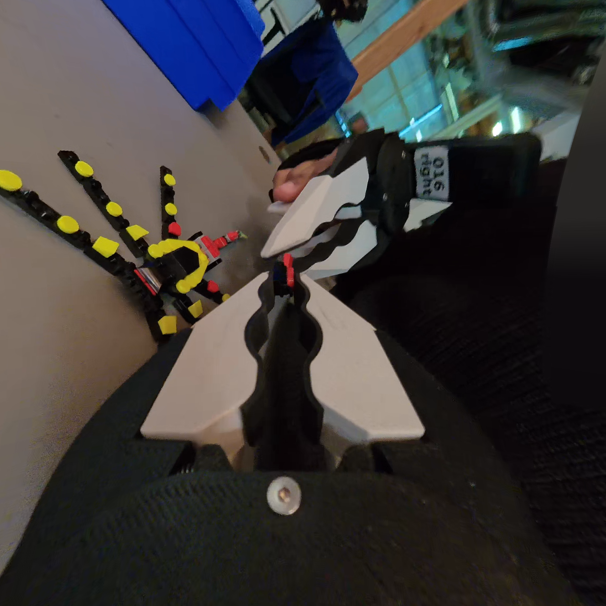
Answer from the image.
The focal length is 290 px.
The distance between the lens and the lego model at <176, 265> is 157 mm.
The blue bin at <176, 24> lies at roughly 264 mm from the camera.
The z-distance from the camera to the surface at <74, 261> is 131 mm.
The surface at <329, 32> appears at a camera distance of 1977 mm.
